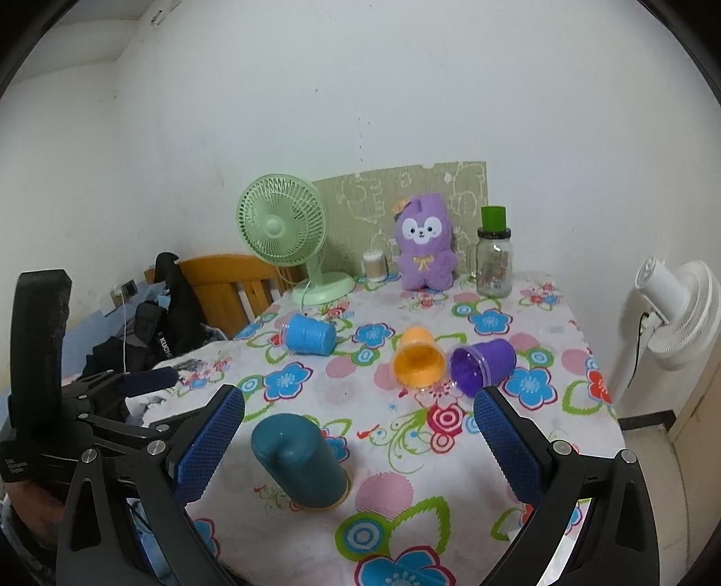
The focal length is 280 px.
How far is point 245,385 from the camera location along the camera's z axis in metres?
0.436

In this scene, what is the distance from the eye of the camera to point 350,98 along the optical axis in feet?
1.808

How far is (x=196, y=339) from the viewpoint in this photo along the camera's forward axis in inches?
39.52

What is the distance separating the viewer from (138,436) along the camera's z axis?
0.091 m

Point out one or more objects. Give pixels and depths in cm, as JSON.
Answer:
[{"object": "teal cup", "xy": [300, 455], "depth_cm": 18.4}]

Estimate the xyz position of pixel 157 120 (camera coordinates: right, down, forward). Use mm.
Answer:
(-841, -783, 721)

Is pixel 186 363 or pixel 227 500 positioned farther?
pixel 186 363

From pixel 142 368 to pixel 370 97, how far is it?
1162 millimetres

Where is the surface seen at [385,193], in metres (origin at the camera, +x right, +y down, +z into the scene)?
(0.067, -0.288, 0.657)

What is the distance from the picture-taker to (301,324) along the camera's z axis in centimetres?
46.3

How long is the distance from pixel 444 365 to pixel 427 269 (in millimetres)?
300

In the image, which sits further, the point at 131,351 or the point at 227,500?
the point at 131,351

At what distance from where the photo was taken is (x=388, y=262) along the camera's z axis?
29.33 inches

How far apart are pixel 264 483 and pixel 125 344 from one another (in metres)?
1.085

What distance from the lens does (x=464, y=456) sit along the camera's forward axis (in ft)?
0.832

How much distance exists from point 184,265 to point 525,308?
46.31 inches

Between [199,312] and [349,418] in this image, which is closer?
[349,418]
